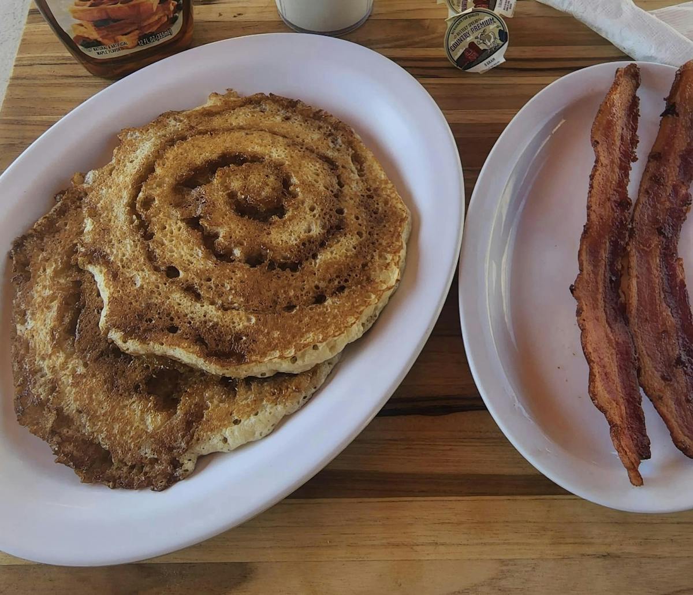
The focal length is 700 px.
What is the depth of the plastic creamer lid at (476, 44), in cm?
41.2
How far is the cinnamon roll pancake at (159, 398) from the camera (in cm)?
31.9
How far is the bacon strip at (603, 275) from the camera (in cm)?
34.9
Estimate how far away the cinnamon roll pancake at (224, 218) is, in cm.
33.9
